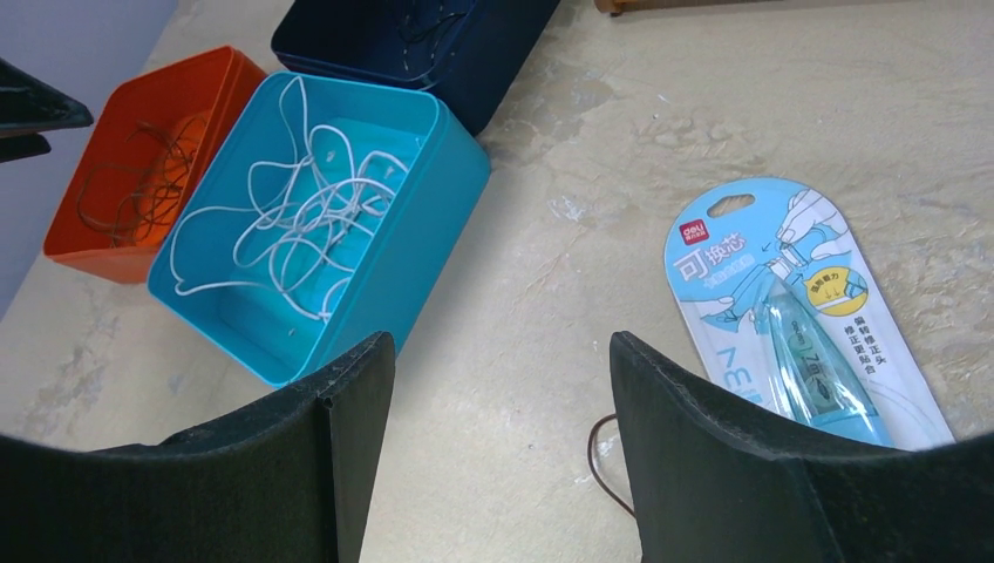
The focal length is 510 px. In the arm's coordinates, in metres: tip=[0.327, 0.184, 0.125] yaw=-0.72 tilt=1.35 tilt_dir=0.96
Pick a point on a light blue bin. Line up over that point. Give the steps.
Light blue bin: at (433, 175)
Going straight down, the gripper lands at: (607, 411)
Gap right in the image ≈ -0.072 m
Gap up in the image ≈ 0.127 m
Image right, in the arm's axes = (cos(yaw), sin(yaw)) = (cos(-0.72), sin(-0.72)) = (0.752, -0.659)
Image up, in the arm's axes = (-sin(yaw), cos(yaw)) = (0.659, 0.752)
Move = gap right × image right + gap up × image up = -0.072 × (0.752, -0.659) + 0.127 × (0.659, 0.752) = (0.030, 0.143) m
Goal = tip + move = (0.327, 0.184) + (0.030, 0.143) = (0.357, 0.327) m
Distance to move = √(0.030² + 0.143²) = 0.146 m
Lined up to begin with (within 0.02 m)? 0.146 ≥ 0.02, so no
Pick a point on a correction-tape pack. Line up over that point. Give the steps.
Correction-tape pack: at (797, 317)
Going straight down, the gripper lands at: (607, 411)
Gap right in the image ≈ 0.087 m
Gap up in the image ≈ 0.027 m
Image right, in the arm's axes = (cos(yaw), sin(yaw)) = (cos(-0.72), sin(-0.72)) = (0.752, -0.659)
Image up, in the arm's axes = (-sin(yaw), cos(yaw)) = (0.659, 0.752)
Move = gap right × image right + gap up × image up = 0.087 × (0.752, -0.659) + 0.027 × (0.659, 0.752) = (0.083, -0.037) m
Goal = tip + move = (0.327, 0.184) + (0.083, -0.037) = (0.410, 0.147) m
Distance to move = √(0.083² + (-0.037)²) = 0.091 m
Lined up to begin with (within 0.02 m)? 0.091 ≥ 0.02, so no
